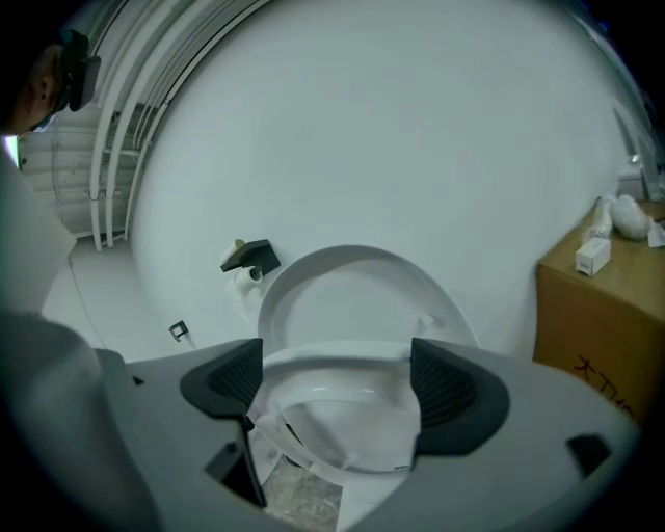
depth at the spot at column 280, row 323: 279 mm
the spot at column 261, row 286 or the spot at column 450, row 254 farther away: The spot at column 261, row 286
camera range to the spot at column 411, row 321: 210 mm
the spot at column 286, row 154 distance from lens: 415 mm
